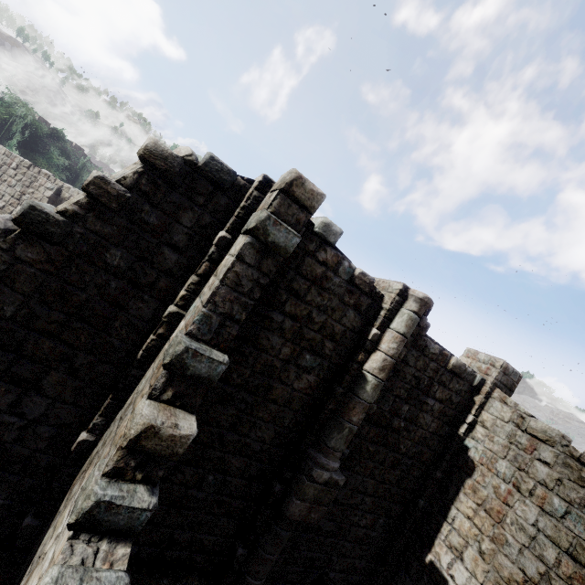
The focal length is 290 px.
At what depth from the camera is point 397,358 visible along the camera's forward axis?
7.63 m

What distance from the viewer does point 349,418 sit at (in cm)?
695

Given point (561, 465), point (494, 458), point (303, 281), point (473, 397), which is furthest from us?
point (473, 397)

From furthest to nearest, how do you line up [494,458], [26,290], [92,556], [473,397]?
[473,397]
[494,458]
[26,290]
[92,556]

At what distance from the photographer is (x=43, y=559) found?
373 cm

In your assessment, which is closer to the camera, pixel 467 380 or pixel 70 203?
pixel 70 203

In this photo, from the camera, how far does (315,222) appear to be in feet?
21.5

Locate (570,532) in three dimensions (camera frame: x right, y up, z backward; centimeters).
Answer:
(623, -537, -654)

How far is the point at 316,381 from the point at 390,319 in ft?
7.91

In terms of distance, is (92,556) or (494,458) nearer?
(92,556)

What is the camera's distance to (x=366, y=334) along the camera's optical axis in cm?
730

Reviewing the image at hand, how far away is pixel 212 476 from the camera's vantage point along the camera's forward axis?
650 cm

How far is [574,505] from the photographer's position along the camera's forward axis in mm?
6707

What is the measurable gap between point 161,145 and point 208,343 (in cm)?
348

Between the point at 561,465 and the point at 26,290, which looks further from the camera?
the point at 561,465

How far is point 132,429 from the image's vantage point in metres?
3.74

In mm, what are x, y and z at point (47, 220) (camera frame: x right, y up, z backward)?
(-3864, 1130, -4605)

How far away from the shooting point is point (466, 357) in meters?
10.2

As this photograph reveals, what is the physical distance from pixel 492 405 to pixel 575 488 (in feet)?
8.28

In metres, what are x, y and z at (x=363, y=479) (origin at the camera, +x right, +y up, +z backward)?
(1.99, -5.26, -8.23)

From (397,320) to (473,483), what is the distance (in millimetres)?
5552

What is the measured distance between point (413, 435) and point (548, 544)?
3.38 m

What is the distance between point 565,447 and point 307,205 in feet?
28.9
